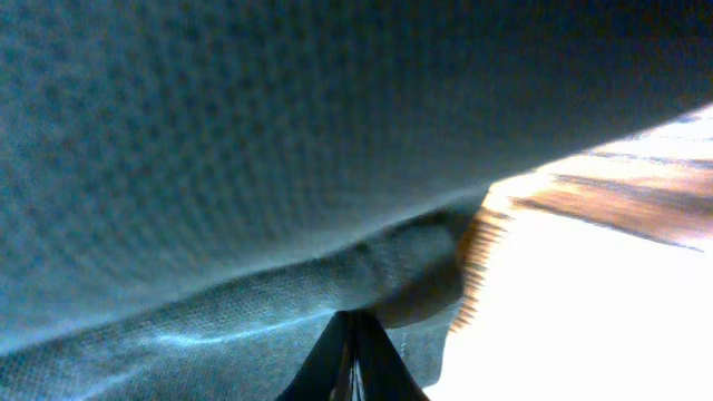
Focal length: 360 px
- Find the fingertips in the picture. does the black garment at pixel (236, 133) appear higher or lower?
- higher
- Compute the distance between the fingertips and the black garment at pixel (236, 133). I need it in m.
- 0.058 meters
